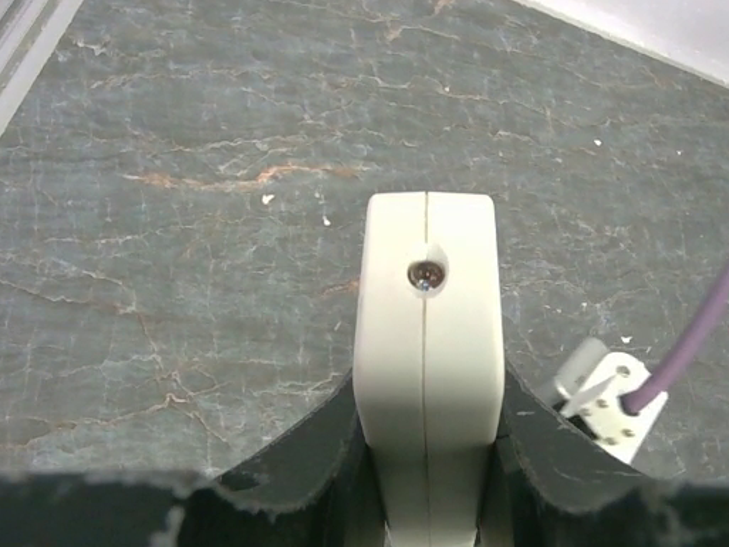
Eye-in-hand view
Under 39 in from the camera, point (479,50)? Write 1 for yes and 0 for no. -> 1
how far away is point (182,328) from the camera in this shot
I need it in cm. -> About 43.0 cm
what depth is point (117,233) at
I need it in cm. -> About 44.8 cm
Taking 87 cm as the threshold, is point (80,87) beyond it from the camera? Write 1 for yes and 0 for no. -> 0
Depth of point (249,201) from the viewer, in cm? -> About 47.8 cm
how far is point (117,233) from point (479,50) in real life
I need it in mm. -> About 371 mm
